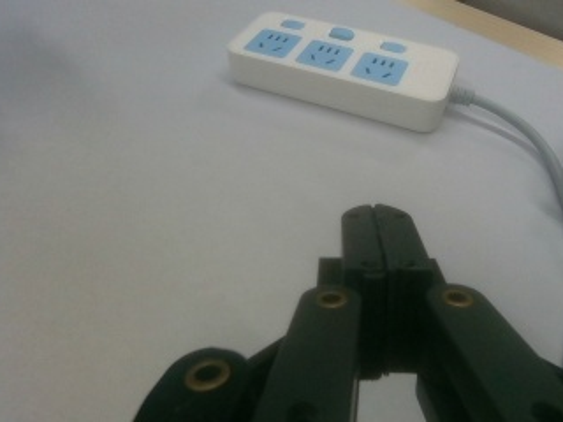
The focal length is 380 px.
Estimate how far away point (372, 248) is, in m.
0.091
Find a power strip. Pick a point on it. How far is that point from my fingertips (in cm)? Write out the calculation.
Where the fingertips would meet: pixel (369, 233), depth ≈ 11.2 cm
Power strip: pixel (361, 72), depth ≈ 26.7 cm
Ahead = object depth - fingertip depth = 26.7 - 11.2 = 15.5 cm
Right of the fingertips ≈ 0.7 cm
Down from the fingertips ≈ -10.3 cm
Distance = sqrt(ahead^2 + right^2 + down^2) = sqrt(15.5^2 + 0.7^2 + (-10.3)^2) = 18.6 cm
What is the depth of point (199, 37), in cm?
34.6
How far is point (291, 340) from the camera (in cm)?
6.2
